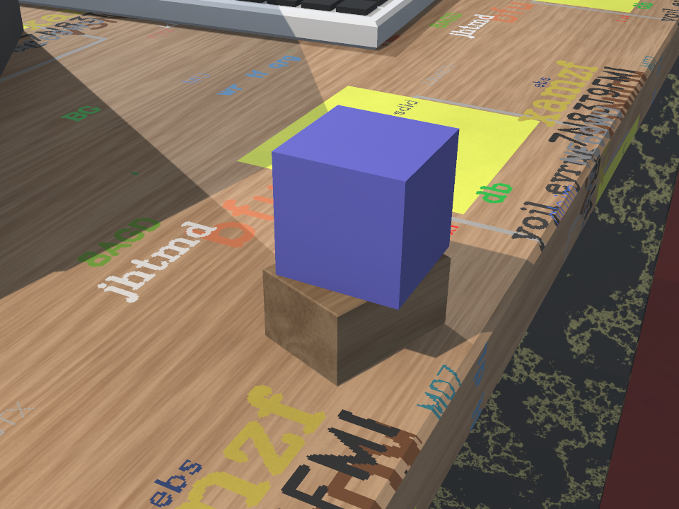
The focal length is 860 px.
If you stretched a string from the surface at (x=440, y=211) straight to the block at pixel (x=363, y=203), how long would it be?
1: 1.8 inches
2: 1.1 inches
Answer: 2
Please report the distance between the lens and the surface at (x=440, y=211).
1: 3.0 inches
2: 4.9 inches
3: 8.0 inches
Answer: 3
Which one is more distant from the lens: the surface at (x=382, y=256) or the surface at (x=1, y=297)?
1: the surface at (x=382, y=256)
2: the surface at (x=1, y=297)
Answer: 2
between the block at pixel (x=363, y=203) and the surface at (x=269, y=214) which is further from camera
1: the surface at (x=269, y=214)
2: the block at pixel (x=363, y=203)
Answer: 1
Is the surface at (x=369, y=152) more distant from the camera than 3.4 inches?
1: No
2: Yes
Answer: 2
If I'm looking through this camera, how far away is the surface at (x=279, y=217)?
1: 23.9 inches
2: 13.6 inches
3: 7.7 inches
4: 4.4 inches
Answer: 3
distance from camera to the surface at (x=361, y=362)?
1: 1.4 inches
2: 4.4 inches
3: 8.0 inches
4: 2.5 inches
Answer: 3
